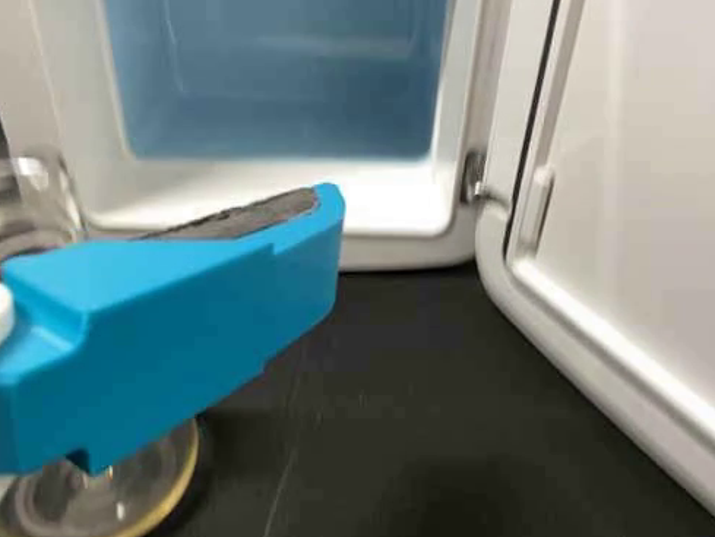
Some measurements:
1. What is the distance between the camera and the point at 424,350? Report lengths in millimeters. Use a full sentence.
The z-distance from the camera to the point at 424,350 is 329 millimeters.
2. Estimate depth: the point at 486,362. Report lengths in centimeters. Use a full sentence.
The distance from the camera to the point at 486,362 is 32.2 centimeters.
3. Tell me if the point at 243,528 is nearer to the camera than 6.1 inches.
no
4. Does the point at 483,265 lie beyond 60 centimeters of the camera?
no
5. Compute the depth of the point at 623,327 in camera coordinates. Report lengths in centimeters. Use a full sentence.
The depth of the point at 623,327 is 27.6 centimeters.
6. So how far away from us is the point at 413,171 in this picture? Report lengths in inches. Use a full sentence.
In camera coordinates, the point at 413,171 has a depth of 17.2 inches.
